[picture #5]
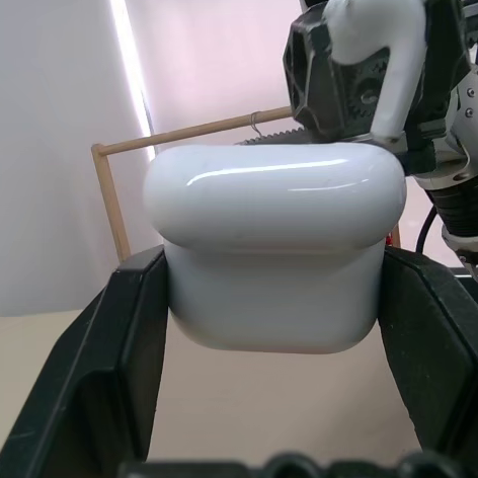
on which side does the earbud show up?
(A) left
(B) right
(B)
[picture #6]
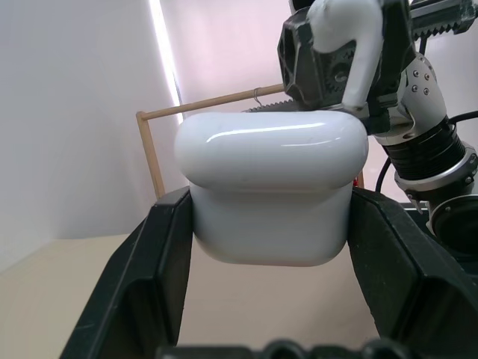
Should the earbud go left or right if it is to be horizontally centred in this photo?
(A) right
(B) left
(B)
